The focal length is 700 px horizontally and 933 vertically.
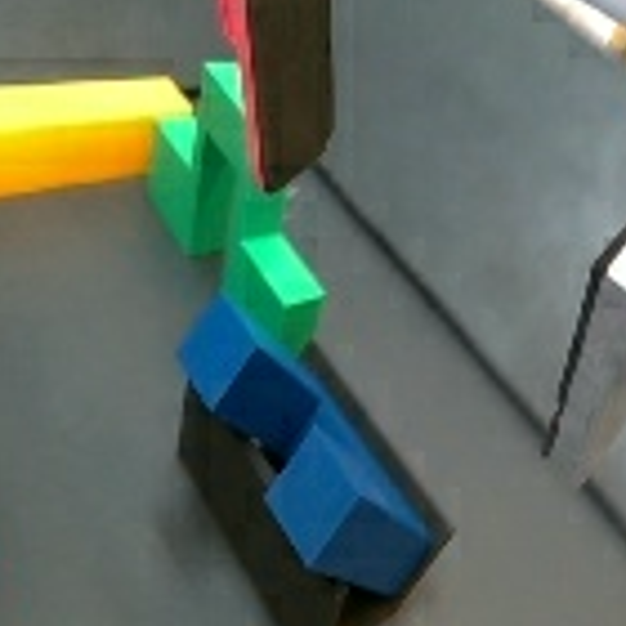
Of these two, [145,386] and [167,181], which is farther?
[167,181]

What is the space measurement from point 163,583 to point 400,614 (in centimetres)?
11.8

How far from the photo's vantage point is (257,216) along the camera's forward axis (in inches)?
17.06

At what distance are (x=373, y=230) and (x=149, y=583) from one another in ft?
1.023

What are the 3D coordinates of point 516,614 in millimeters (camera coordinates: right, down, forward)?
(112, 124, 366)

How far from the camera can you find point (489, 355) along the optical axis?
0.498 metres

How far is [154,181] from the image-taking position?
1.669 feet

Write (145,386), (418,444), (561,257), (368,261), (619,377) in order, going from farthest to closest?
(368,261) → (561,257) → (418,444) → (145,386) → (619,377)

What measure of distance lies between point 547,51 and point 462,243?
13.9cm

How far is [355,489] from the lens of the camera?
0.261 metres

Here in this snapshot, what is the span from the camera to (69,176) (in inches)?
19.57

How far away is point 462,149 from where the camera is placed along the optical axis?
0.559m

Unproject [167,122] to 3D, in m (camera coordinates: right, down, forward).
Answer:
(-0.097, -0.095, 0.496)

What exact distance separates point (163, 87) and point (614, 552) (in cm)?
40.1

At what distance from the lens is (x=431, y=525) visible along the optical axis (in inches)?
13.63

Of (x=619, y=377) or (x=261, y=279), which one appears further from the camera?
(x=261, y=279)

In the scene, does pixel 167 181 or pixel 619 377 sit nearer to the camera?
pixel 619 377

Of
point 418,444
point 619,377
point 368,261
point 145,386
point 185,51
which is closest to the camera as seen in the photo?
point 619,377

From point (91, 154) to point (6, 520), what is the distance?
23.2 cm

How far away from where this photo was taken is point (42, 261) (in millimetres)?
444

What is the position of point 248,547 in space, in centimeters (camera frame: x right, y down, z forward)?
(-3.1, 8.5, 33.4)

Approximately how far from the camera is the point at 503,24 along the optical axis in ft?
1.911

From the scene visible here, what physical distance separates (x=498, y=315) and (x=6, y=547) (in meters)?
0.339
